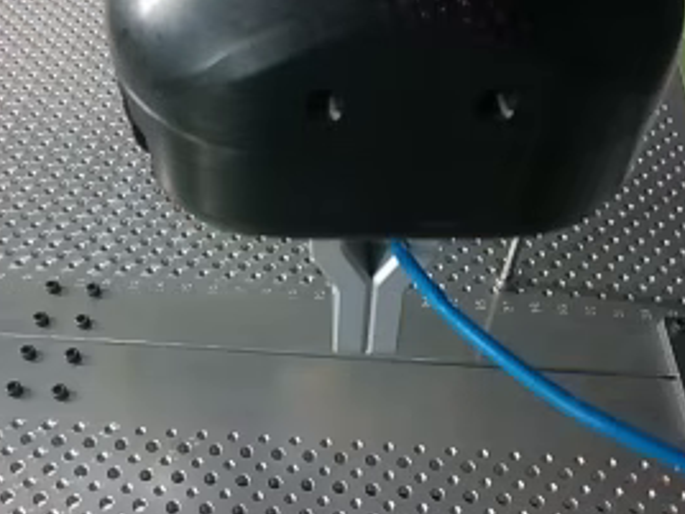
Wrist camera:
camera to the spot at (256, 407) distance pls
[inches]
19.9

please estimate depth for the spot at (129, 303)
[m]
0.562

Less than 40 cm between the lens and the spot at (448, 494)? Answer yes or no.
No

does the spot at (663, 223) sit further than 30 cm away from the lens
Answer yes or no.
Yes

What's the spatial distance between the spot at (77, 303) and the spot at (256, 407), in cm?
16.1

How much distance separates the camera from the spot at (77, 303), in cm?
55.9

